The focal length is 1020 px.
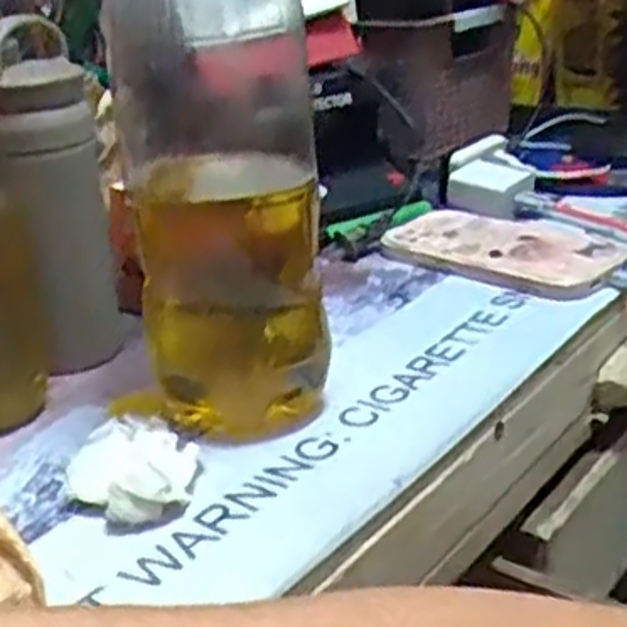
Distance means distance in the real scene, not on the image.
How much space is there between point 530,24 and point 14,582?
2.578 ft

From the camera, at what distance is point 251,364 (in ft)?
1.697

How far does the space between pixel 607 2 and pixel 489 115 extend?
204 millimetres

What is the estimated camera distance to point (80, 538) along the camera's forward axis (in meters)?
0.453

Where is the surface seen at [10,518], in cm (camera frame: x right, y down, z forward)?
(-13.9, 9.4, 47.4)

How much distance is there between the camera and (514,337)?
1.972 feet

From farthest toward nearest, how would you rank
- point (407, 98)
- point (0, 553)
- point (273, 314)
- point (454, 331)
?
point (407, 98) > point (454, 331) > point (273, 314) > point (0, 553)

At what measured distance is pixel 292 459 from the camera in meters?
0.500

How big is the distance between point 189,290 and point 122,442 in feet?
0.261

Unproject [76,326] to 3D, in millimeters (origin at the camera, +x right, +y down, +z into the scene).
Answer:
(-146, 8, 631)

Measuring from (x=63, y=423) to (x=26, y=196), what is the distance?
5.17 inches

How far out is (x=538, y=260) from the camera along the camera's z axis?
681mm

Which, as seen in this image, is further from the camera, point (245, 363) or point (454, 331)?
point (454, 331)

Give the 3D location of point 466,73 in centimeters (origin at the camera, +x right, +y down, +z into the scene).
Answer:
(14.5, -22.8, 95.6)

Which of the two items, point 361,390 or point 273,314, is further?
point 361,390

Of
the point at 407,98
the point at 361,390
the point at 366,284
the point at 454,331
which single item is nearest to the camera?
the point at 361,390

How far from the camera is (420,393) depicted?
55.4cm

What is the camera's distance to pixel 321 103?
0.791m

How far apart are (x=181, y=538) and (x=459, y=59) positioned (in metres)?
0.622

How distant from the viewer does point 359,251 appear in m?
0.754

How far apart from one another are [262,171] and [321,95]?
0.910 ft

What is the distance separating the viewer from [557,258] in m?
0.681

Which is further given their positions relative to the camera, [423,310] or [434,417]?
[423,310]
